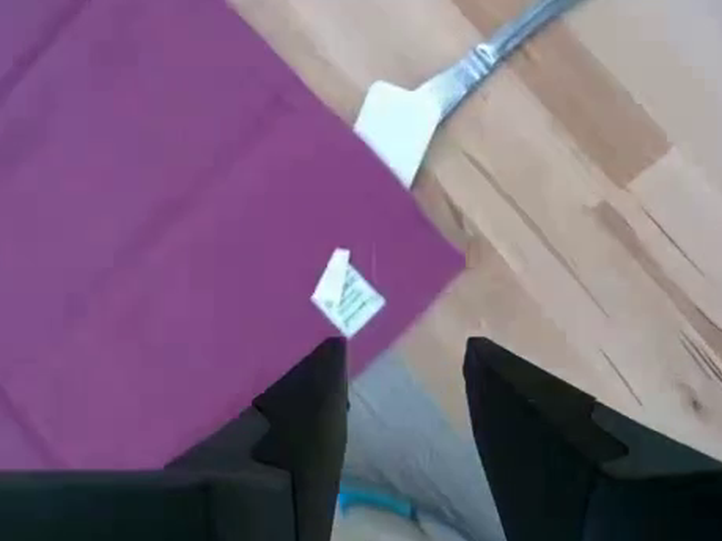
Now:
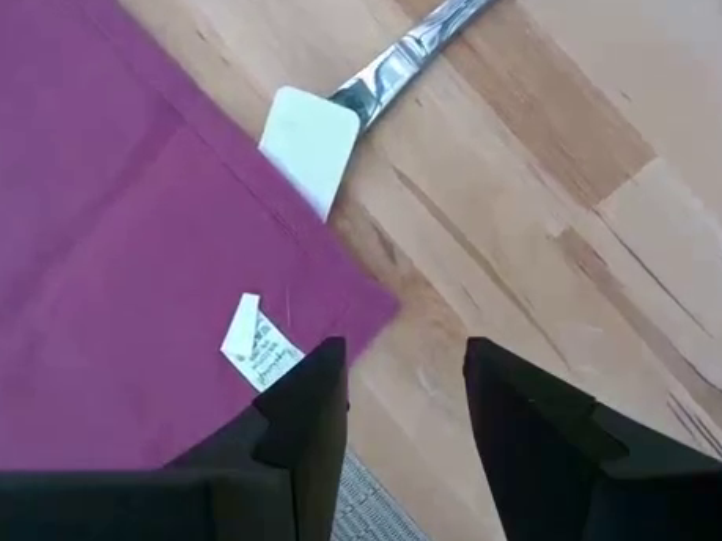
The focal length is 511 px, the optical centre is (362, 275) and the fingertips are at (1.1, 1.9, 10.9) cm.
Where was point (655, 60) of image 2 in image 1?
[671, 70]
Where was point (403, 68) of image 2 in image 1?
[473, 72]
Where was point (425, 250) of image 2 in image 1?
[487, 217]
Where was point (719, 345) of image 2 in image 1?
out of view
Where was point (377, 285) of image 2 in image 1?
[447, 244]
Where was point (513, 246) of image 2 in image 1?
[558, 214]
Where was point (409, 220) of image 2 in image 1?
[475, 193]
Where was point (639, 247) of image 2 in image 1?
[661, 218]
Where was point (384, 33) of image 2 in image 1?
[458, 44]
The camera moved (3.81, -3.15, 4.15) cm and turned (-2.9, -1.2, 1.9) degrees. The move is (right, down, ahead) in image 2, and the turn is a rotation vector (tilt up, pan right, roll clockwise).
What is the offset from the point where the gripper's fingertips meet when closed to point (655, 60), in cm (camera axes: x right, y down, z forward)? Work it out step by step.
Match in image 1: (671, 70)
Lens distortion: small, but there's too little parallax to triangulate reliably
Estimated depth ≈ 17.2 cm
Right of the camera ≈ 10.0 cm
Down from the camera ≈ -7.3 cm
From the fingertips = (right, down, depth) − fingertips = (10.0, -7.3, 17.2) − (1.1, 1.9, 10.9) = (8.9, -9.2, 6.3) cm
Between the fingers? no
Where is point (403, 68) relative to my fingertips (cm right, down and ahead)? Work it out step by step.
Match in image 1: (473, 72)
Lens distortion: small
Corrected for the turn = (473, 72) rotated by (2.9, 1.2, -1.9) degrees = (479, 36)
Shift in x = 479 − 403 = 76 px
Pixels from centre = 479 − 362 = 117 px
Depth = (focal length × move right − pixels from centre × move ahead) ÷ shift = (511 × 3.81 − 117 × 4.15) ÷ 76 = (1946.91 − 485.55) ÷ 76 = 1461.36 ÷ 76 = 19.2 cm
Right of the camera = (x − centre x) × depth ÷ focal length = (403 − 362) × 19.2 ÷ 511 = 1.5 cm
Down from the camera = (y − centre y) × depth ÷ focal length = (68 − 275) × 19.2 ÷ 511 = -7.8 cm
From the fingertips = (right, down, depth) − fingertips = (1.5, -7.8, 19.2) − (1.1, 1.9, 10.9) = (0.4, -9.7, 8.3) cm
Between the fingers? no
